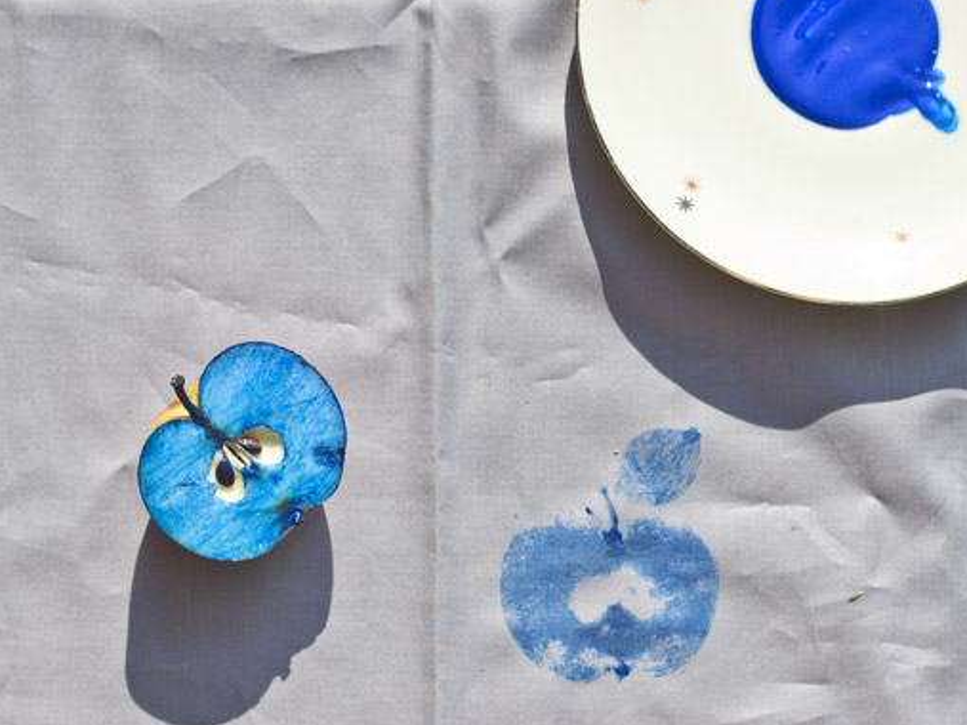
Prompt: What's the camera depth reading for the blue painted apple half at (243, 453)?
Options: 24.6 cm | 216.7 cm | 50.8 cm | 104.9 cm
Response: 50.8 cm

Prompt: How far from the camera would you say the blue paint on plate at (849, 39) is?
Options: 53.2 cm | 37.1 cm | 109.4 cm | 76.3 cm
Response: 53.2 cm

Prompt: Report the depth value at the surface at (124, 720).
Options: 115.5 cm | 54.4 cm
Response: 54.4 cm

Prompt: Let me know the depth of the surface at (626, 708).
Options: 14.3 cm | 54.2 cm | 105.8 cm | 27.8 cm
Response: 54.2 cm

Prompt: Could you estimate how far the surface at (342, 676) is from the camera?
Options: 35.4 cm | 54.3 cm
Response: 54.3 cm

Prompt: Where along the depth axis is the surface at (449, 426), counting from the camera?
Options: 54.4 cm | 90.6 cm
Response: 54.4 cm

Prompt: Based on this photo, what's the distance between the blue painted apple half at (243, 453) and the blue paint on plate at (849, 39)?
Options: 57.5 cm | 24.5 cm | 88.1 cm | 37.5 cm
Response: 24.5 cm

